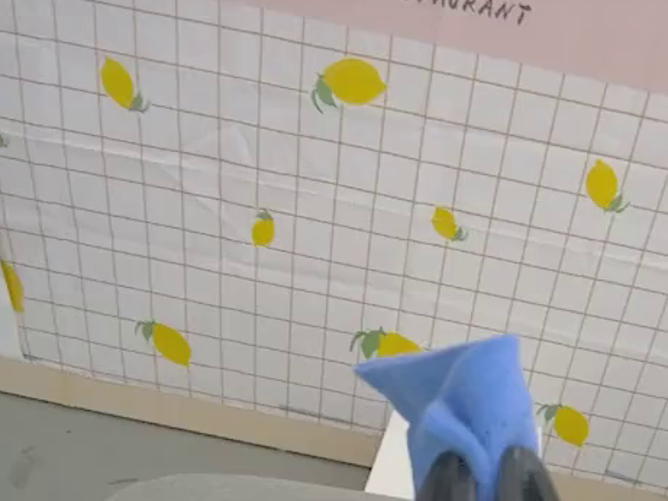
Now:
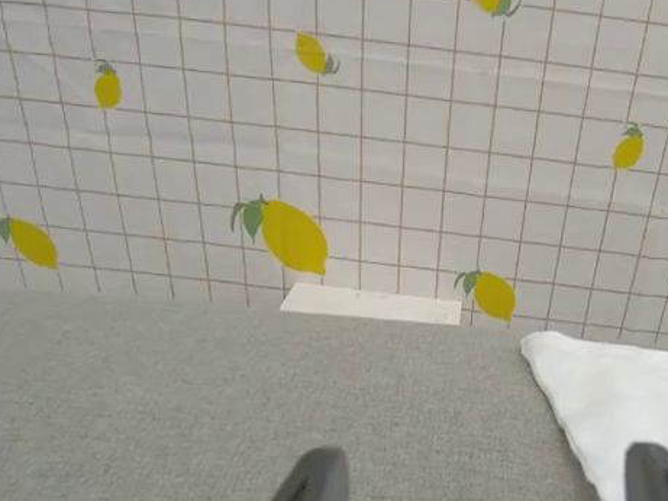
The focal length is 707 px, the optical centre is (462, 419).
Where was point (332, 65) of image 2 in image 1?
[461, 235]
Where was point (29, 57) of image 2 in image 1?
[198, 199]
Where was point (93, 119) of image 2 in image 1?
[245, 253]
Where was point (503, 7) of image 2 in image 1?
[614, 206]
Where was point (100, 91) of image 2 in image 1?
[256, 232]
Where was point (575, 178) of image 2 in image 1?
[655, 341]
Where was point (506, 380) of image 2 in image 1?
out of view
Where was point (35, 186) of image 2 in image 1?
[182, 298]
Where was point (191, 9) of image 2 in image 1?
[348, 179]
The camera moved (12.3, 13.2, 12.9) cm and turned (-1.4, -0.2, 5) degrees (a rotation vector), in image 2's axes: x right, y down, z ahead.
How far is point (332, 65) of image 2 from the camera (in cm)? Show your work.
Match in image 1: (461, 235)
Lens distortion: small
Without the rotation = (461, 235) rotated by (1.4, 0.2, -5) degrees = (447, 217)
Disparity in y = 217 − 65 = 152 px
Pixels from centre = 217 − 419 = -202 px
Depth = (focal length × move down − pixels from centre × move ahead) ÷ disparity = (707 × 13.2 − (-202) × 12.9) ÷ 152 = (9332.4 − (-2605.8)) ÷ 152 = 11938.2 ÷ 152 = 78.5 cm
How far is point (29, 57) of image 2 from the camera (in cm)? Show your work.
Match in image 1: (198, 199)
Lens distortion: too large to triangulate
Depth ≈ 78.3 cm
